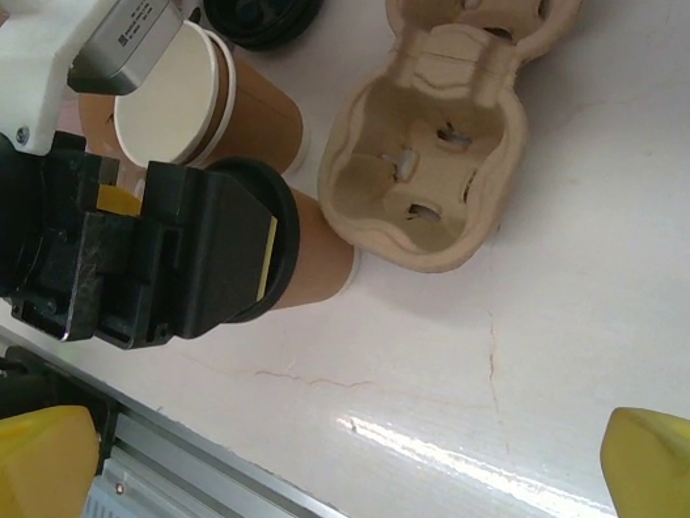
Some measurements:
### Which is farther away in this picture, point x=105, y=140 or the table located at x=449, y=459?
Point x=105, y=140

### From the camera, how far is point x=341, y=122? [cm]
About 29.0 cm

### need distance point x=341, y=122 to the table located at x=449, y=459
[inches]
About 7.9 in

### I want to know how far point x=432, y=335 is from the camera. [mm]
About 304 mm

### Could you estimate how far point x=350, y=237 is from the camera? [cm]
About 28.0 cm

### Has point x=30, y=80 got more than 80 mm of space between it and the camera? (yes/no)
Yes

